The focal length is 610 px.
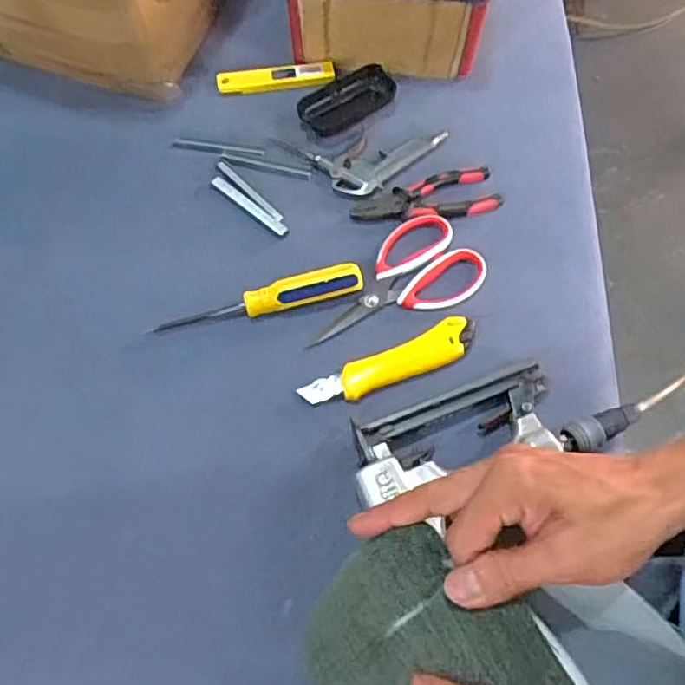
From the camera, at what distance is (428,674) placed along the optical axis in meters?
0.319

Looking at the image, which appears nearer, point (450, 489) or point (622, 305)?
point (450, 489)

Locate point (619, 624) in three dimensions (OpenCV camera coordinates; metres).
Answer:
(0.144, 0.146, 0.318)

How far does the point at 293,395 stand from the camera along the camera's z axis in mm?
552

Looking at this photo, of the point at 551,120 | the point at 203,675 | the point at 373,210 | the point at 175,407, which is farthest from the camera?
the point at 551,120

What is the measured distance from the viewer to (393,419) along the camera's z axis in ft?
1.721

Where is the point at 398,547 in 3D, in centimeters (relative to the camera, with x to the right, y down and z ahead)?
(3.1, 11.4, 34.0)

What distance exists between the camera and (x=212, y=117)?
69.3cm

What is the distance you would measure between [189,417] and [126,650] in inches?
7.39

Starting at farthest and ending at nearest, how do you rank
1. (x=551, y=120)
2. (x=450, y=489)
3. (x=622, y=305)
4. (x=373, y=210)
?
(x=622, y=305) → (x=551, y=120) → (x=373, y=210) → (x=450, y=489)

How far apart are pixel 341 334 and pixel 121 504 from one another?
24.4 centimetres

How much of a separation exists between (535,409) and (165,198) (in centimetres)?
43.0

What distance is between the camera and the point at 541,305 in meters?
0.603

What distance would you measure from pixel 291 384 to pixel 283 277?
0.106 m

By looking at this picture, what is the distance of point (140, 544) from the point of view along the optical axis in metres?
0.500

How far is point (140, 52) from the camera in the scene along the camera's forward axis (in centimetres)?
65.1

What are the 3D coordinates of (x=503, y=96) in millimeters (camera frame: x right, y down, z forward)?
(187, -285, 710)

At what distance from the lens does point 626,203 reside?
1.575 m

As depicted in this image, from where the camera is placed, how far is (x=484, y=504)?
0.310m

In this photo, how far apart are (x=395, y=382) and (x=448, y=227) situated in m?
0.176

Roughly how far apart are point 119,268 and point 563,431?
45.2cm

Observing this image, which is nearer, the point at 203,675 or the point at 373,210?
the point at 203,675
